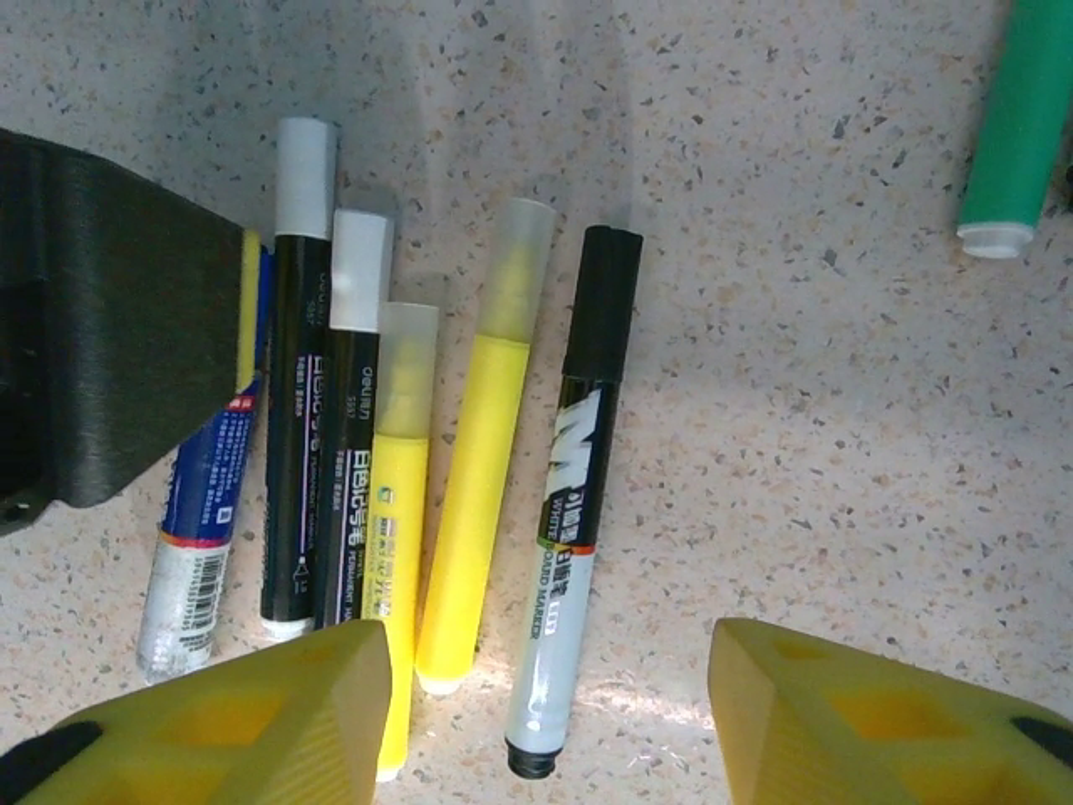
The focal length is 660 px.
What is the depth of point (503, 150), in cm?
17.6
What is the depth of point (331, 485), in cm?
17.8
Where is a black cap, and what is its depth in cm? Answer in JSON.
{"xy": [604, 304], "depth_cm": 16.3}
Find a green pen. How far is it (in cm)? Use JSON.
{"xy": [1020, 126], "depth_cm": 14.4}
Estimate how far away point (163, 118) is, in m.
0.19
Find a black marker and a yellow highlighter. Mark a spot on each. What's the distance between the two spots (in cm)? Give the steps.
Black marker: at (572, 537), depth ≈ 16.5 cm
Yellow highlighter: at (478, 485), depth ≈ 17.3 cm
Offset across the image ≈ 2.7 cm
Depth offset = 17.3 − 16.5 = 0.8 cm
Distance = √(offset across the image² + depth offset²) = √(2.7² + 0.8²) = 2.8 cm
